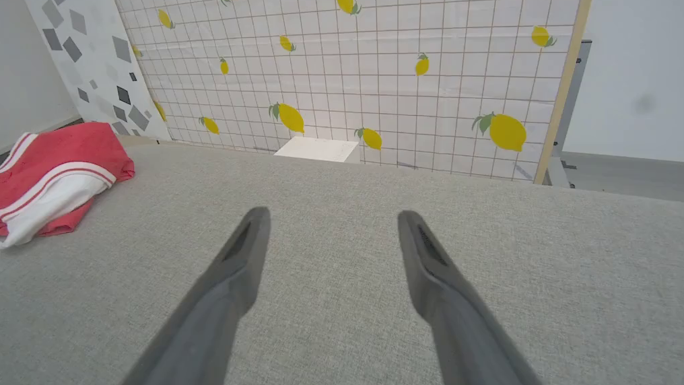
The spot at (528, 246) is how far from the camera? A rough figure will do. The spot at (528, 246) sits about 276 millimetres away.
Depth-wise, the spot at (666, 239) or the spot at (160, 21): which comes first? Closer: the spot at (666, 239)
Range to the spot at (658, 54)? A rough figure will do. Around 768 millimetres.
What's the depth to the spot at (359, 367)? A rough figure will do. About 202 millimetres.
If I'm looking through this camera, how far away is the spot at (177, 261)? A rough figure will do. Around 288 millimetres.
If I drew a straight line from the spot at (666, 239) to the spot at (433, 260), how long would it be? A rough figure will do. That's roughly 305 millimetres.
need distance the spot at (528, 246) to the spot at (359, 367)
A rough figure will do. The distance is about 170 millimetres.
